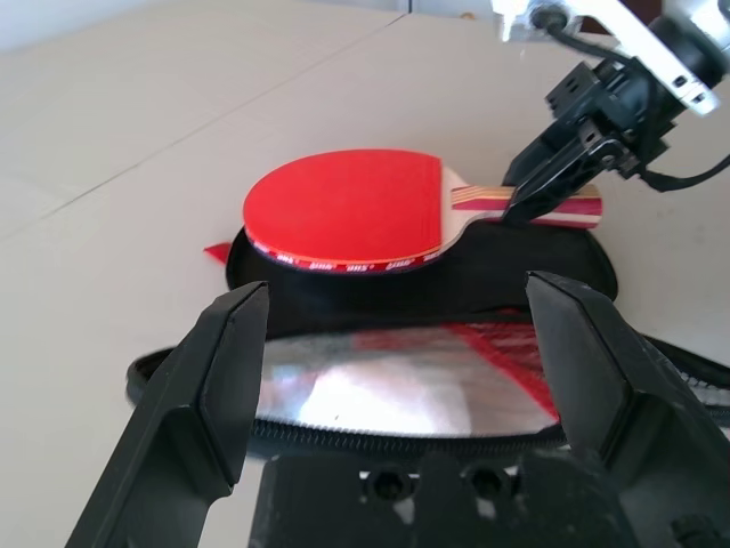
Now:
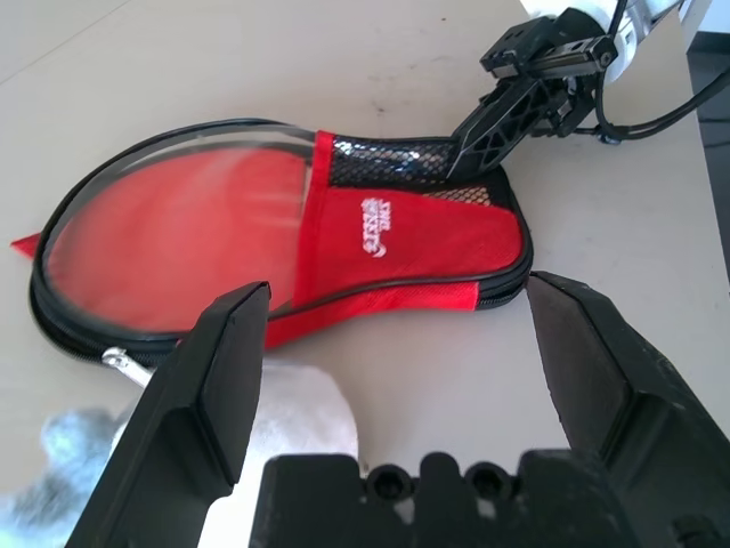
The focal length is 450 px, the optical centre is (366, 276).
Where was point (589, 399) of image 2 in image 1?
on the gripper
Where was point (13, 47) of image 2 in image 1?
[218, 93]
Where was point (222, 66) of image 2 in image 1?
[377, 127]
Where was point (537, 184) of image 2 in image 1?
[654, 277]
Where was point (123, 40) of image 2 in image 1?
[300, 95]
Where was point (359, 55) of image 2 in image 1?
[498, 132]
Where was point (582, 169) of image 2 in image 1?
[704, 270]
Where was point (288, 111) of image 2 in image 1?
hidden
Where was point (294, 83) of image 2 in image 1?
[437, 150]
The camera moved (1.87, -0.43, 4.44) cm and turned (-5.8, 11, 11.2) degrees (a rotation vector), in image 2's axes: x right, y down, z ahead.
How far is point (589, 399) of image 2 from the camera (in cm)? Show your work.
In image 1: it moves with the camera, so can't triangulate
Depth by eye: about 8.6 cm
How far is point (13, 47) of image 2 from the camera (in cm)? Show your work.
In image 1: (218, 93)
Lens distortion: small
With the camera's turn undone = (218, 93) rotated by (5.8, -11, -11.2) degrees = (61, 63)
Disparity in x = 61 - 13 = 48 px
Pixels from centre = 61 - 366 = -305 px
Depth = (focal length * move right - pixels from centre * move ahead) / disparity = (450 * 1.87 - (-305) * 4.44) / 48 = (841.5 - (-1354.2)) / 48 = 2195.7 / 48 = 45.7 cm
